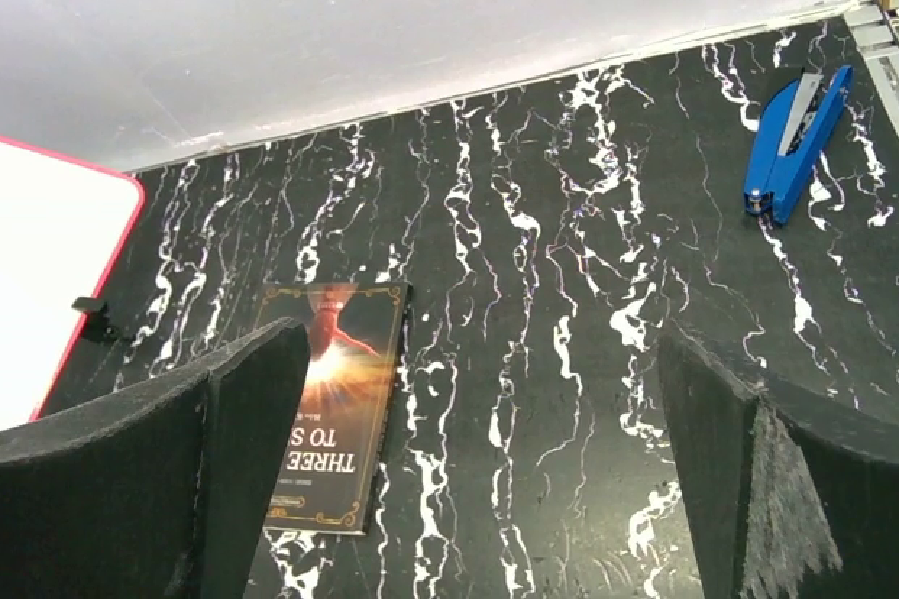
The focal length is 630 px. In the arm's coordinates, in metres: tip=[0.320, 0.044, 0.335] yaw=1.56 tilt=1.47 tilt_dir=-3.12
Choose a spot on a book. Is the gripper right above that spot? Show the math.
Book: at (353, 313)
Where the gripper would land: (638, 547)
Offset right in the image: about -0.223 m
Offset up in the image: about 0.200 m
Image right, in the arm's axes = (cos(yaw), sin(yaw)) = (cos(1.56), sin(1.56)) = (0.011, 1.000)
Image up, in the arm's axes = (-sin(yaw), cos(yaw)) = (-1.000, 0.011)
Move = offset right * image right + offset up * image up = -0.223 * (0.011, 1.000) + 0.200 * (-1.000, 0.011) = (-0.202, -0.221) m
Goal = tip + move = (0.320, 0.044) + (-0.202, -0.221) = (0.118, -0.177) m
Length of the move = sqrt((-0.202)^2 + (-0.221)^2) = 0.299 m
Lined up (within 0.02 m)? 0.299 >= 0.02, so no
